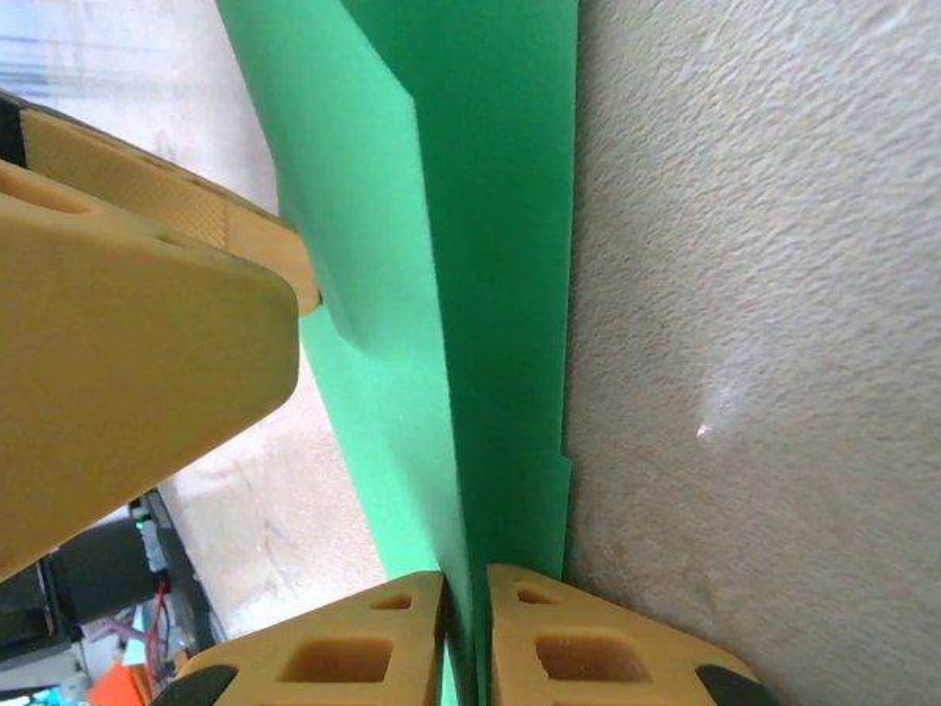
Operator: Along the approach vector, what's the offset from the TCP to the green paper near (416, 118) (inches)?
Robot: About 0.4in, forward only.
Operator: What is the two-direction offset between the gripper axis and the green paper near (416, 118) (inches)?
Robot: You'd move 0.2in to the left and 2.6in up.
